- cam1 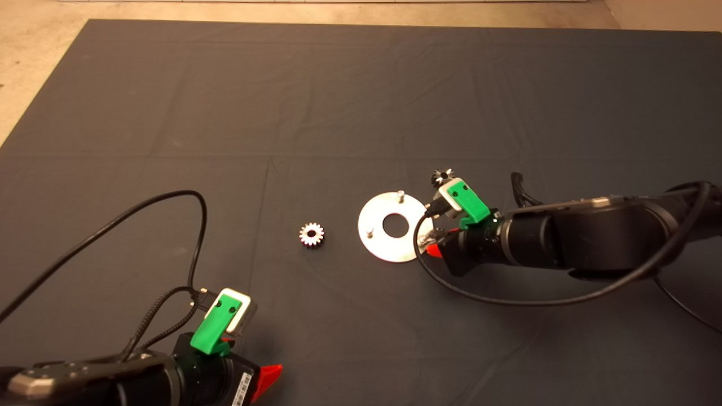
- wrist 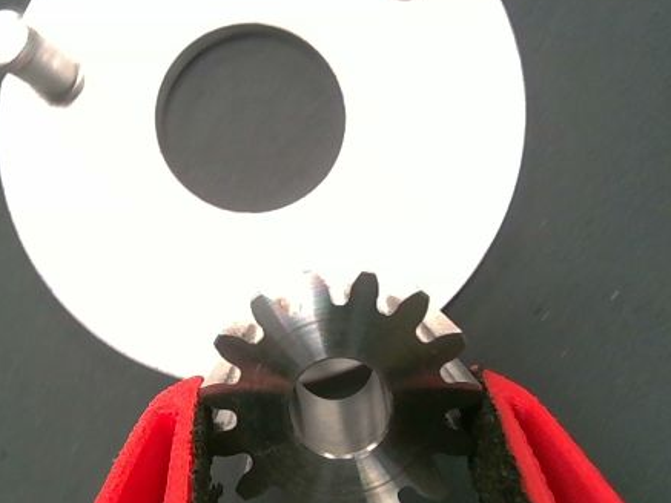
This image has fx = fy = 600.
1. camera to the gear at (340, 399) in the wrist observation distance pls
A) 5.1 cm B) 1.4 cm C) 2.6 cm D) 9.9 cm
D
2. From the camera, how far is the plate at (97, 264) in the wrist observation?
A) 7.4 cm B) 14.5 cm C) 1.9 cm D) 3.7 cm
B
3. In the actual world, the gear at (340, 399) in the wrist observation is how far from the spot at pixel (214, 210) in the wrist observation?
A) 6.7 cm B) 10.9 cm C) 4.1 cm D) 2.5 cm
A
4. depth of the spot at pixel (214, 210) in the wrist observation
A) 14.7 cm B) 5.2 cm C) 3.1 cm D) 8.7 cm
A
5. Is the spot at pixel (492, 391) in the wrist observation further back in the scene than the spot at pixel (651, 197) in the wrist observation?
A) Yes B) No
B
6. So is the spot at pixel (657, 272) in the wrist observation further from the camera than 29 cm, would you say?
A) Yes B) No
B
